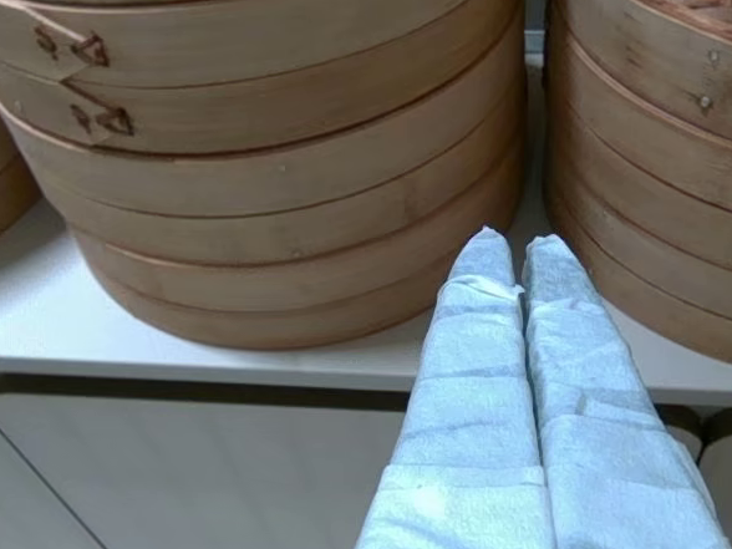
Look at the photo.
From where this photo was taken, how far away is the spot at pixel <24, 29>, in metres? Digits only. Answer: 0.319
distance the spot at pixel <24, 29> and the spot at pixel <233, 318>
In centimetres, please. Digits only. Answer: 17.0
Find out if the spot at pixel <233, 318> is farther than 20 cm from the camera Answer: yes
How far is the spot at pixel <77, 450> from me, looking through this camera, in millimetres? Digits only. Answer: 538
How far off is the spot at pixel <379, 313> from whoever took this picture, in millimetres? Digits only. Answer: 431
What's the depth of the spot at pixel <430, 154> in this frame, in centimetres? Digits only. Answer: 37.0
